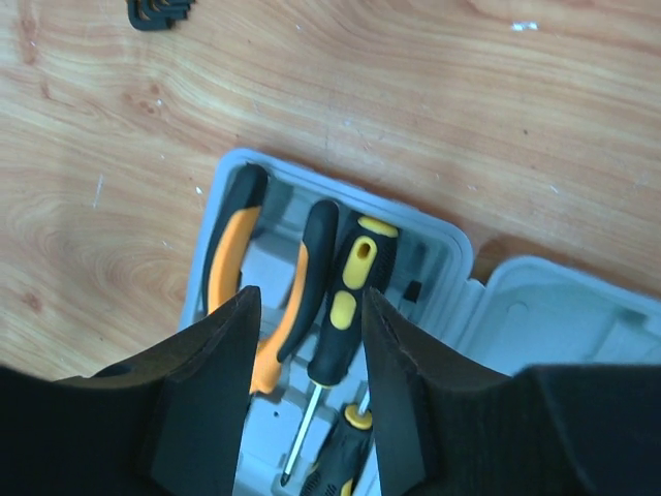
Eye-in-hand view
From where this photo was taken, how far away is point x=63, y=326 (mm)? About 271 mm.
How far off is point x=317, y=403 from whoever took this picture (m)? Somewhere near 0.201 m.
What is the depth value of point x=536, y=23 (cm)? The camera is 15.7 cm from point x=536, y=23.
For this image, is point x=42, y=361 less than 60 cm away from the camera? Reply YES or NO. YES
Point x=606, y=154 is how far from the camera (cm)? Around 15.8 cm.
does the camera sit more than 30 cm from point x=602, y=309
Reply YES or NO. NO
